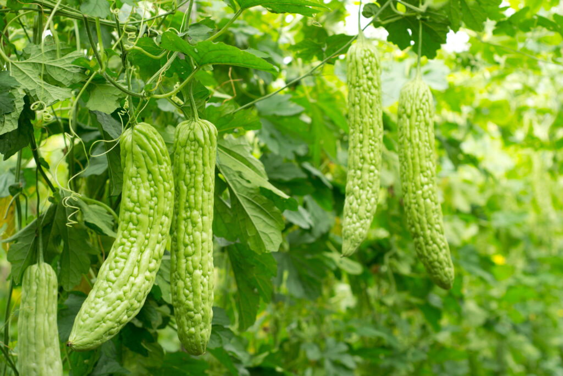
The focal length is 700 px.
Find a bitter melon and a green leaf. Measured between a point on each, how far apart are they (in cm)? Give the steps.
Bitter melon: at (192, 232), depth ~ 78.5 cm
Green leaf: at (214, 53), depth ~ 79.1 cm
Difference in the image plane ~ 20.3 cm
Depth difference = 79.1 - 78.5 = 0.6 cm
Distance = sqrt(difference in the image plane**2 + depth difference**2) = sqrt(20.3**2 + 0.6**2) = 20.3 cm
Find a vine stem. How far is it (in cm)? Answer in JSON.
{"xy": [39, 219], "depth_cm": 92.4}
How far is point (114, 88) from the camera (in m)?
0.909
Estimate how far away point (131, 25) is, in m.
0.987
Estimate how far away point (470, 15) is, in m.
1.137
